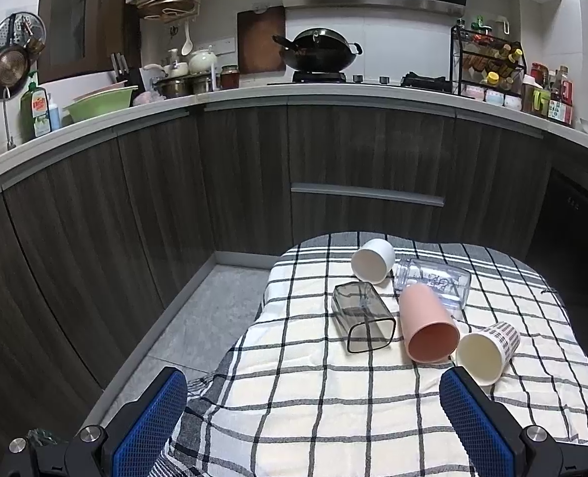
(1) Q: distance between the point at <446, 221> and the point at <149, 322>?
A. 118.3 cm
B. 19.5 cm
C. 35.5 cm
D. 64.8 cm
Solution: A.
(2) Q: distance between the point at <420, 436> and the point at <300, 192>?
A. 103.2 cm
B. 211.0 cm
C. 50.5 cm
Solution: A.
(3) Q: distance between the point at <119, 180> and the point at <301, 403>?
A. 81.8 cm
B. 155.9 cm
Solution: A.
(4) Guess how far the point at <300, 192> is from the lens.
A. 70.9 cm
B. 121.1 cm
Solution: B.
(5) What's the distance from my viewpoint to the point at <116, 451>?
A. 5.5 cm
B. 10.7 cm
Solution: A.
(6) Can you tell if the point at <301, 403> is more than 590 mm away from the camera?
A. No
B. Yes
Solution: A.
